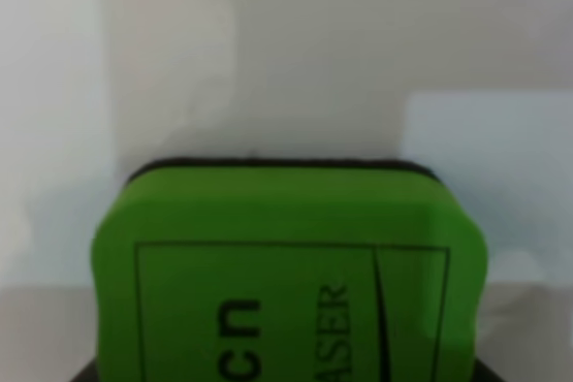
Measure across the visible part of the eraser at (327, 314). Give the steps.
Physical size ≈ 5.5 cm
Endpoints: (99, 314), (475, 314)
Apparent size = 475 − 99 = 376 px
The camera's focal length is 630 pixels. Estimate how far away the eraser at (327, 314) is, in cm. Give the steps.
Depth = focal length × physical size ÷ apparent size = 630 × 5.5 ÷ 376 = 9.2 cm
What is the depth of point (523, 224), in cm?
11.8
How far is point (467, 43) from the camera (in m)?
0.105
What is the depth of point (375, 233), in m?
0.089
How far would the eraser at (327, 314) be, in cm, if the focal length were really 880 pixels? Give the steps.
Depth = focal length × physical size ÷ apparent size = 880 × 5.5 ÷ 376 = 12.9 cm
